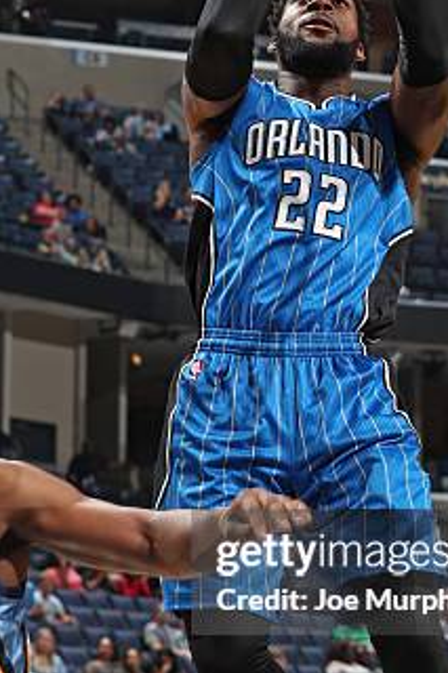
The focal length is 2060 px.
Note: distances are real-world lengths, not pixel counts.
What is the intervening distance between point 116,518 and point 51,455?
81.3 feet

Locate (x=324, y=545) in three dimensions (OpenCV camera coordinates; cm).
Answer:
(26, 54, 526)

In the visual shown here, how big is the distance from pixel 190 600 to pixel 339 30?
1620 millimetres

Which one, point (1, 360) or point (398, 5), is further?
point (1, 360)

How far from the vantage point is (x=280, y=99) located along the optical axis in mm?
5657

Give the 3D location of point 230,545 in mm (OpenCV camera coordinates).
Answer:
(15, 492, 4833)

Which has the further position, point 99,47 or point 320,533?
point 99,47

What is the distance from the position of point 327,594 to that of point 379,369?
0.61 m

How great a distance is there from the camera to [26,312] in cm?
2866

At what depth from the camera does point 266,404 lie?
17.4 ft

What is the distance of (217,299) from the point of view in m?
5.50

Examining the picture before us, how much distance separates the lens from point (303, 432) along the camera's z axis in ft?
17.4

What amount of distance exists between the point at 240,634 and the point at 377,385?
2.44 ft

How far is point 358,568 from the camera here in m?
5.22

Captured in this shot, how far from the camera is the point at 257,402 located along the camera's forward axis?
5.33 m

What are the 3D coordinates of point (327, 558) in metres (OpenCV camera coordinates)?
(0.26, 0.57, 5.25)

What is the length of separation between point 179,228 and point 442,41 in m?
22.7

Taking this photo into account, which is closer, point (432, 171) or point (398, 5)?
point (398, 5)

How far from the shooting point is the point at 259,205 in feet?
18.1

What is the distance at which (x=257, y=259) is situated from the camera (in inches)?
214

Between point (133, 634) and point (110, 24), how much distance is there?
1936 cm
